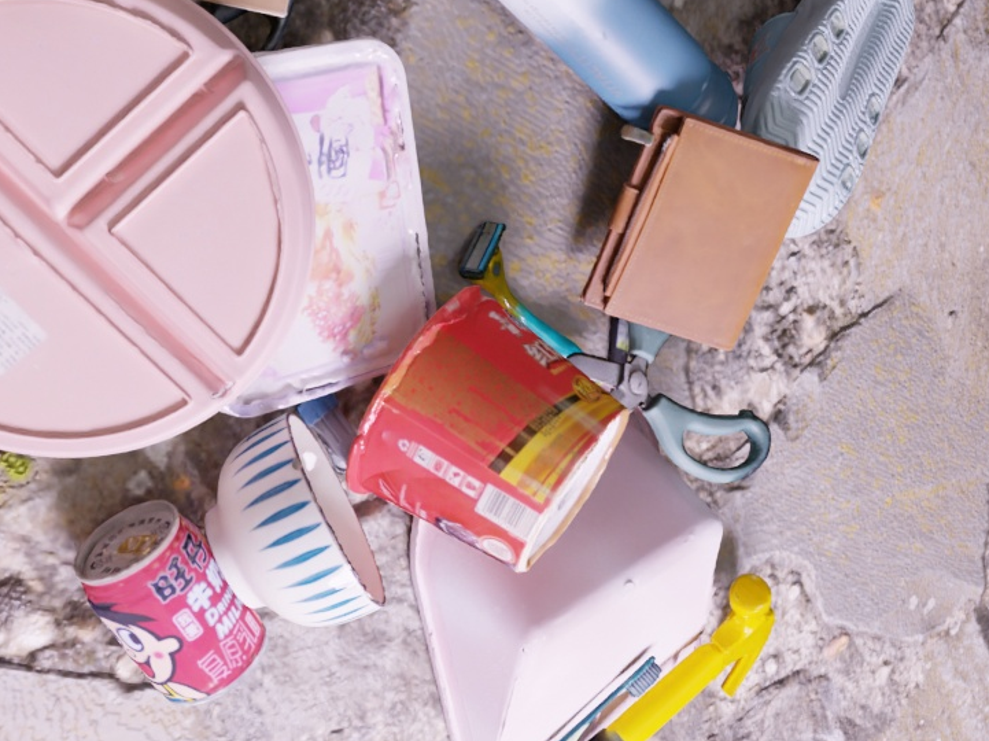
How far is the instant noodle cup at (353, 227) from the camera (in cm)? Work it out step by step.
Edges: (356, 39), (320, 397)
Real size ~ 18.5 cm
Size in the image = sqrt((356 - 320)**2 + (397 - 39)**2) = 360 px
Focal length ~ 1260 px
Distance from the camera = focal length * real size / size in the image = 1260 * 18.5 / 360 = 64.8 cm
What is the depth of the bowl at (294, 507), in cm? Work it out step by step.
Edges: (248, 435), (342, 624)
Real size ~ 11.3 cm
Size in the image = sqrt((342 - 248)**2 + (624 - 435)**2) = 211 px
Distance from the camera = focal length * real size / size in the image = 1260 * 11.3 / 211 = 67.5 cm
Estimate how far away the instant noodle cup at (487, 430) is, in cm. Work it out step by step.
Edges: (496, 300), (351, 490)
Real size ~ 13.2 cm
Size in the image = sqrt((496 - 351)**2 + (490 - 300)**2) = 239 px
Distance from the camera = focal length * real size / size in the image = 1260 * 13.2 / 239 = 69.6 cm
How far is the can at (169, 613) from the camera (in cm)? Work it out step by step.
Edges: (108, 518), (226, 688)
Real size ~ 10.9 cm
Size in the image = sqrt((226 - 108)**2 + (688 - 518)**2) = 207 px
Distance from the camera = focal length * real size / size in the image = 1260 * 10.9 / 207 = 66.3 cm
